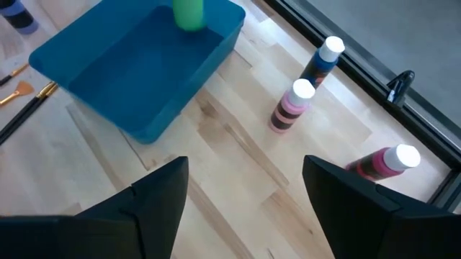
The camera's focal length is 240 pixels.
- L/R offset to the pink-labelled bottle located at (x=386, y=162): Right by 169 mm
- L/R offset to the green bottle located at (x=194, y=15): Left by 65 mm
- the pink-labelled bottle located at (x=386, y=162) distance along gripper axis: 139 mm
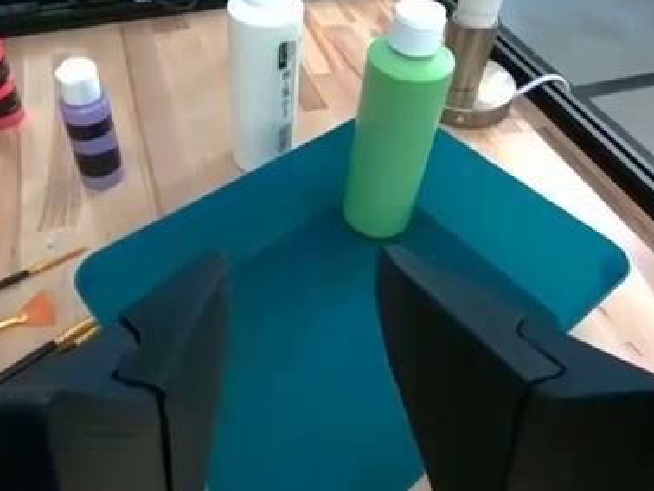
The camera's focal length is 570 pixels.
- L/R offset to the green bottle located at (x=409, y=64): Right by 70 mm
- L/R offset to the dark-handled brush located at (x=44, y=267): Left by 158 mm
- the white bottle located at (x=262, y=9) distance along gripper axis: 271 mm
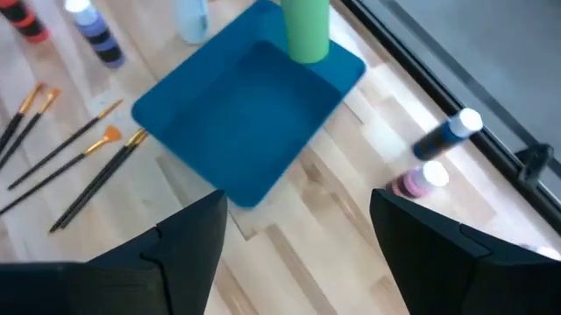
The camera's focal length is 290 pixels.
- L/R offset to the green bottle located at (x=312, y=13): Right by 22 mm
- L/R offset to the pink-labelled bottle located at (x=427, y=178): Right by 143 mm
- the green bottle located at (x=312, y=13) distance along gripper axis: 216 mm
